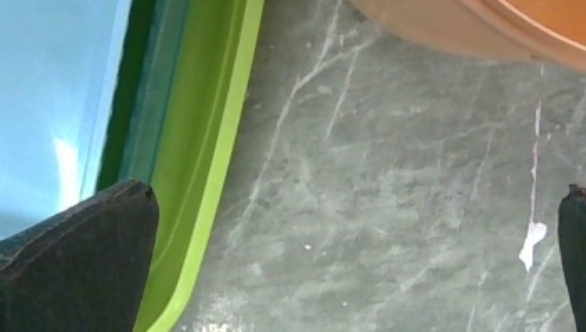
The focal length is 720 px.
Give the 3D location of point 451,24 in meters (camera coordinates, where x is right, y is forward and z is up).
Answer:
(0.061, 0.272, 0.055)

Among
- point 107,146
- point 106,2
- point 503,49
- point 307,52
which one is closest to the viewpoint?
point 503,49

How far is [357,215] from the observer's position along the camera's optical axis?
1.521 ft

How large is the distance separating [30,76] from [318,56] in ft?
0.54

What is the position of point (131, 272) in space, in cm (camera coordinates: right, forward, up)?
(-3.0, 14.2, -2.0)

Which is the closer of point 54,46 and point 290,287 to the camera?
point 54,46

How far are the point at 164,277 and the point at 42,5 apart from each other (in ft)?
0.51

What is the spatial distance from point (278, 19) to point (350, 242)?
0.483ft

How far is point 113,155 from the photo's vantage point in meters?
0.35

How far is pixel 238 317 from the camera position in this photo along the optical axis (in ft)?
1.52

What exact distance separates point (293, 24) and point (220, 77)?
0.226 feet

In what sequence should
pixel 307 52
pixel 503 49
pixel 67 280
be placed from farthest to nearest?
pixel 307 52, pixel 503 49, pixel 67 280

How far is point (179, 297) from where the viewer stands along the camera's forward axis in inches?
14.85

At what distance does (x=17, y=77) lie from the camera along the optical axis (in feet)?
1.31

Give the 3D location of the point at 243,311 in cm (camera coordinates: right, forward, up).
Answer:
(-2.9, 46.4, -8.9)

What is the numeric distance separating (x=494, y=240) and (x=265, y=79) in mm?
185

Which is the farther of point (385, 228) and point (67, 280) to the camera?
point (385, 228)

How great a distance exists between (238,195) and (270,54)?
0.09 meters

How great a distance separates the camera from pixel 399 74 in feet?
1.49

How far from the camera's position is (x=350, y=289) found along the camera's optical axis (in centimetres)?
46.9

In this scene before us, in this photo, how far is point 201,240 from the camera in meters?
0.37

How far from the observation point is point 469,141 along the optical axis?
46.4 cm

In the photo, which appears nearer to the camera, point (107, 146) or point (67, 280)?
point (67, 280)
